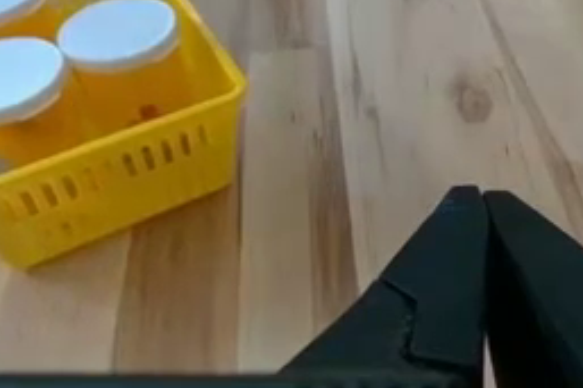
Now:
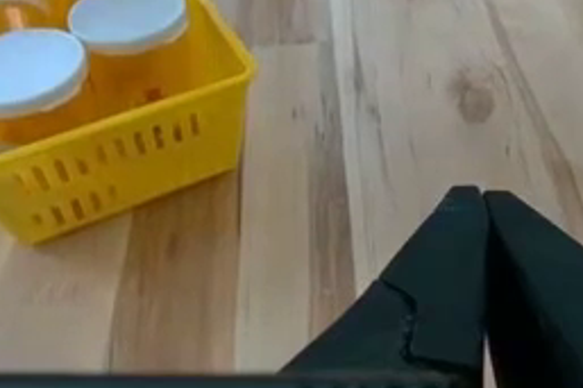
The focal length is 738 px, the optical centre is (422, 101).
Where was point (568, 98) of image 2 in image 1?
[566, 96]
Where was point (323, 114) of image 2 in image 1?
[322, 118]
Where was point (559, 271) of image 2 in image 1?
on the gripper
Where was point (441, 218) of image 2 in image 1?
on the gripper
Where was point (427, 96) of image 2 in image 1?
[425, 97]
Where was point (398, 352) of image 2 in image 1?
on the gripper
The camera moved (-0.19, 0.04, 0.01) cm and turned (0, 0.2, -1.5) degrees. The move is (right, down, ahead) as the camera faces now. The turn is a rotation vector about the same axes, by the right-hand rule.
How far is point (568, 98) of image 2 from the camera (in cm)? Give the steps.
In image 1: (566, 96)
Lens distortion: small
Without the rotation = (566, 96) rotated by (0, -0.2, 1.5) degrees = (563, 100)
Shift in x = 563 - 568 = -5 px, too small to triangulate
Estimated depth ≈ 36.4 cm
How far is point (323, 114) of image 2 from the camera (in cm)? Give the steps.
In image 1: (322, 118)
Lens distortion: small
Without the rotation = (322, 118) rotated by (0, -0.2, 1.5) degrees = (319, 115)
Shift in x = 319 - 323 = -4 px, too small to triangulate
Estimated depth ≈ 35.1 cm
